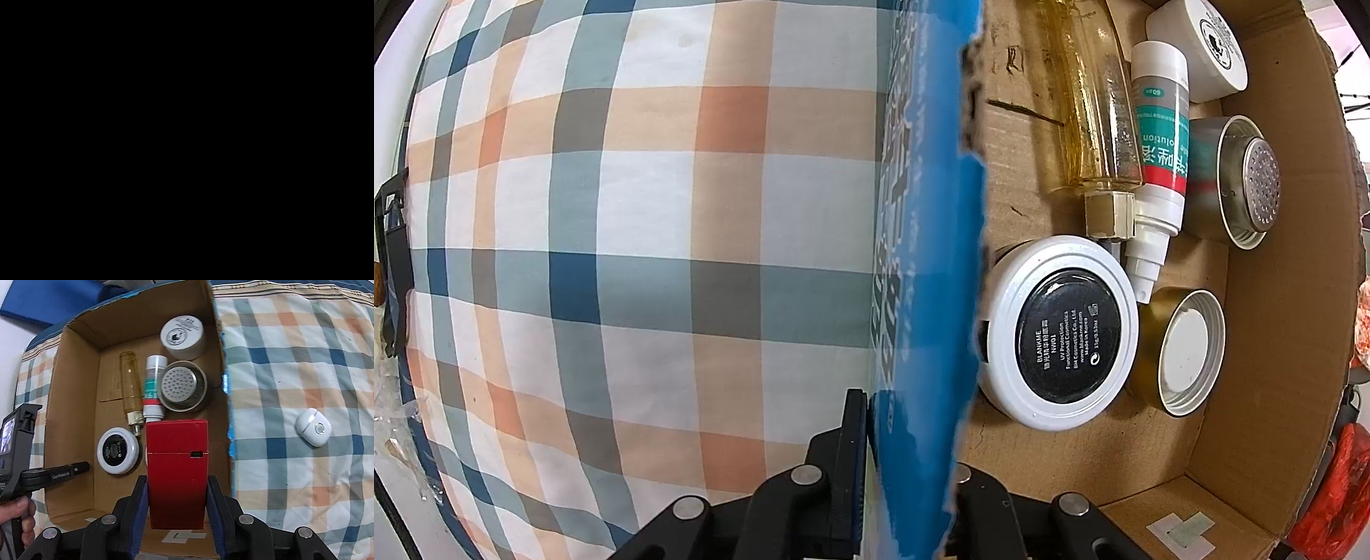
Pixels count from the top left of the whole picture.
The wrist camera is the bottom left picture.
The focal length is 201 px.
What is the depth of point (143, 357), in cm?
34.8
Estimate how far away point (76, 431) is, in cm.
31.5
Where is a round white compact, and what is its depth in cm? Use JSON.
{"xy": [116, 451], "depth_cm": 30.4}
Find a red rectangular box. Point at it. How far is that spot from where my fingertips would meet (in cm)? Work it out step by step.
Where the fingertips would meet: at (177, 485), depth ~ 12.9 cm
Red rectangular box: at (177, 466), depth ~ 10.5 cm
Forward = object depth - fingertip depth = 10.5 - 12.9 = -2.4 cm
Right of the fingertips ~ -0.1 cm
Down from the fingertips ~ -1.7 cm
Straight-line distance = sqrt(forward**2 + right**2 + down**2) = sqrt((-2.4)**2 + (-0.1)**2 + (-1.7)**2) = 2.9 cm
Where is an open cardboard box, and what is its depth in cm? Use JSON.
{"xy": [74, 391], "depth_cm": 31.3}
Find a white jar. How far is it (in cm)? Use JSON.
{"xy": [183, 338], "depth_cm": 28.3}
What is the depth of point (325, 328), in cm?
24.5
